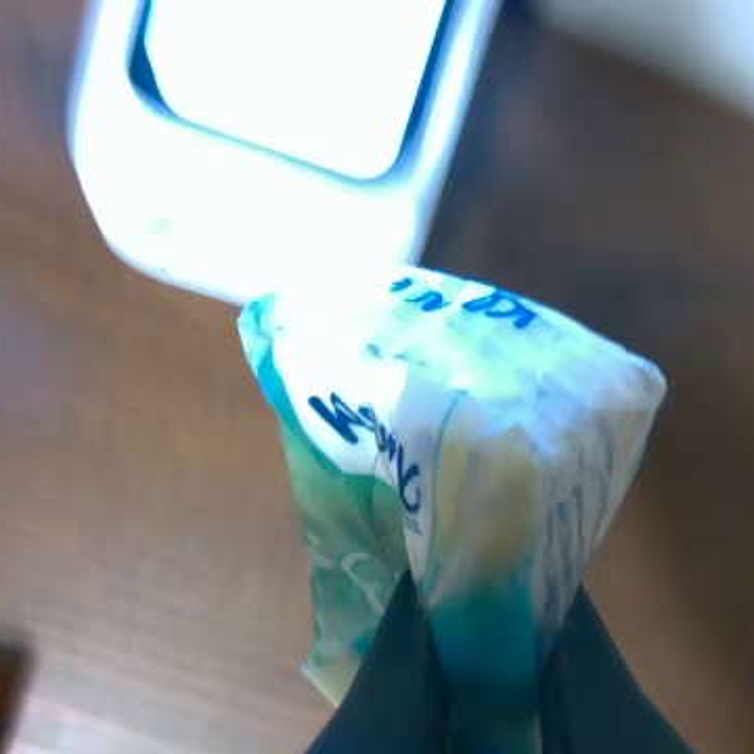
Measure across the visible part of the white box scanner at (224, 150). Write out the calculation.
Physical size ~ 9.3 cm
Edge pixels: (72, 150), (451, 150)
Size in the image = 451 - 72 = 379 px
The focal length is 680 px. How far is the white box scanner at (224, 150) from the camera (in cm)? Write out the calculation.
Distance from the camera = focal length * physical size / size in the image = 680 * 9.3 / 379 = 16.7 cm
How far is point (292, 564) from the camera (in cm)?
21.4
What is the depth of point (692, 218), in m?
0.264
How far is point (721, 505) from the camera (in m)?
0.250
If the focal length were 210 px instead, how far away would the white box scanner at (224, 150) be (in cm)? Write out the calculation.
Distance from the camera = focal length * physical size / size in the image = 210 * 9.3 / 379 = 5.2 cm
